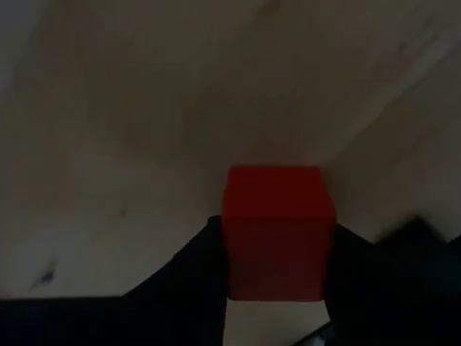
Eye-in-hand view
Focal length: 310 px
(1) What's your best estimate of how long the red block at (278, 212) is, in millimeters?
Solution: ~42 millimeters
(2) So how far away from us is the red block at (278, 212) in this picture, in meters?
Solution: ~0.085 meters
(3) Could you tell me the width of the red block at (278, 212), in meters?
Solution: ~0.029 meters
